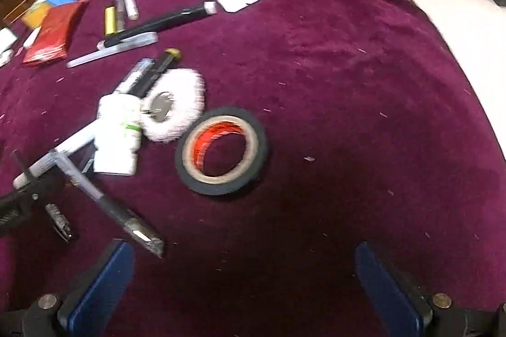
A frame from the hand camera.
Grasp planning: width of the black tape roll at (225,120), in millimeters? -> 60 millimeters.
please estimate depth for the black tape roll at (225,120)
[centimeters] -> 18.5 centimeters.
